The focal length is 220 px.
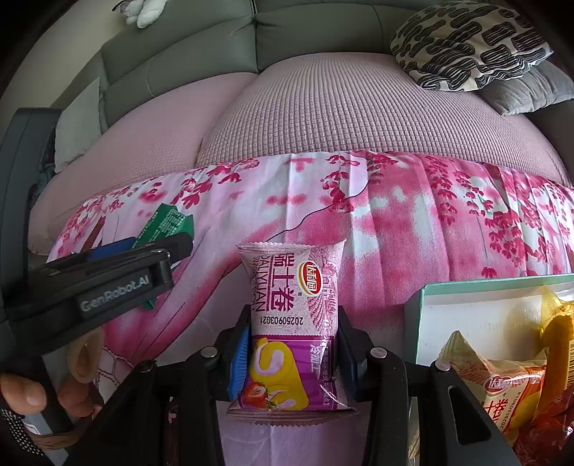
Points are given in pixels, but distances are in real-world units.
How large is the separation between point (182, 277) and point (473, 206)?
0.819ft

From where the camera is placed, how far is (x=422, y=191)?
15.5 centimetres

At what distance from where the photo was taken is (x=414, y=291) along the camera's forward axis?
120 millimetres

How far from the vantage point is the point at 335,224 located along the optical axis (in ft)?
0.50

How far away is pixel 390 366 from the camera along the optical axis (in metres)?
0.07

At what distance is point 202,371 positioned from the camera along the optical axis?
65 millimetres

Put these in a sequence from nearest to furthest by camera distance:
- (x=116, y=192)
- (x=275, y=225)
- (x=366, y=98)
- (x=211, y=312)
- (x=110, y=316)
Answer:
(x=110, y=316) < (x=211, y=312) < (x=275, y=225) < (x=366, y=98) < (x=116, y=192)

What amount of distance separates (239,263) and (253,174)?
9.3 cm

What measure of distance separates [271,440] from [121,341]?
142 millimetres

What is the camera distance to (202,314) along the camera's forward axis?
0.455 feet

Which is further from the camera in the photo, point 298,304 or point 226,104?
point 226,104

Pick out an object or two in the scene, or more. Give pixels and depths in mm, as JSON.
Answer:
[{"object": "purple Swiss-roll packet", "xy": [292, 322], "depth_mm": 92}, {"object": "pink cherry-blossom cloth", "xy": [395, 222], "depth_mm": 146}]

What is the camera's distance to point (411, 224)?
14.2 cm

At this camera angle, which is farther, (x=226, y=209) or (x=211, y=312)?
(x=226, y=209)

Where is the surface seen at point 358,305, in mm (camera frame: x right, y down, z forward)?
(39, 31, 123)

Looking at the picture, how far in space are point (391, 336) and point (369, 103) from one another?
27.0 cm

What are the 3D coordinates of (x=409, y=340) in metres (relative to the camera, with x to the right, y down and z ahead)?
(0.061, 0.045, 0.096)

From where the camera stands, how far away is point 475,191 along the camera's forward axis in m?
0.15
